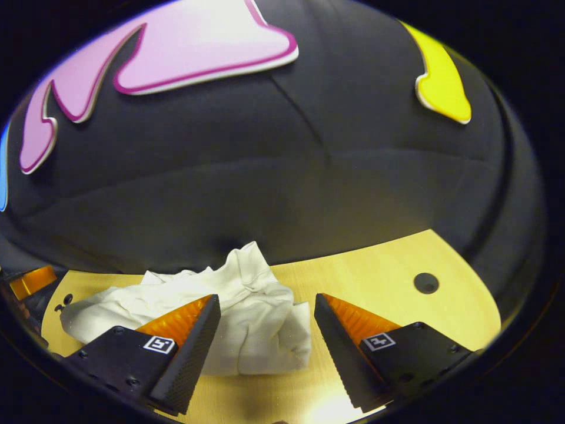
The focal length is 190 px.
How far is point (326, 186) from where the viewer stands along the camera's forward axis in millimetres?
214

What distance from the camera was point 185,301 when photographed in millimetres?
238

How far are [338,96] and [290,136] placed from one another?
2.67 inches

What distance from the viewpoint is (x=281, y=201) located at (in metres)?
0.217

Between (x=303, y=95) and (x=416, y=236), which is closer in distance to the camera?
(x=303, y=95)

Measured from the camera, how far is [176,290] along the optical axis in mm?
257

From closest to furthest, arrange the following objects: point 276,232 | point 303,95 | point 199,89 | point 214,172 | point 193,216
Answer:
point 199,89 → point 303,95 → point 214,172 → point 193,216 → point 276,232

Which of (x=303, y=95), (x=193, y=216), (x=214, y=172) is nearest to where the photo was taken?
(x=303, y=95)

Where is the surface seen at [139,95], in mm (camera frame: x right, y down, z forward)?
(-116, -117, 95)

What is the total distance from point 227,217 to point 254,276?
12.7 cm

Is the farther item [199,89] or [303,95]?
[303,95]

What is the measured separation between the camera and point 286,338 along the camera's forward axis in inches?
7.36

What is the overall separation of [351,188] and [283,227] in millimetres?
105

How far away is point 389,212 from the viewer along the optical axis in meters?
0.269

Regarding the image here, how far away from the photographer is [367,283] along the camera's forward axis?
264mm

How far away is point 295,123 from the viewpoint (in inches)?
6.14

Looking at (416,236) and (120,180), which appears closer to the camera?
(120,180)

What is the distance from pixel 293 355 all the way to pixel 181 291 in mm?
211

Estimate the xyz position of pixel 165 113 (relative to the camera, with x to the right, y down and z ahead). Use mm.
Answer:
(-97, -99, 118)

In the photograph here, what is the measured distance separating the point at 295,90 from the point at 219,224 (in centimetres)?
18.9

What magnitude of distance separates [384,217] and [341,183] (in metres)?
0.121

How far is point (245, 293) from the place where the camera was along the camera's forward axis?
0.841 ft

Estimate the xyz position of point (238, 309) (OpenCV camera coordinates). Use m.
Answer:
(-0.058, 0.157, 0.229)
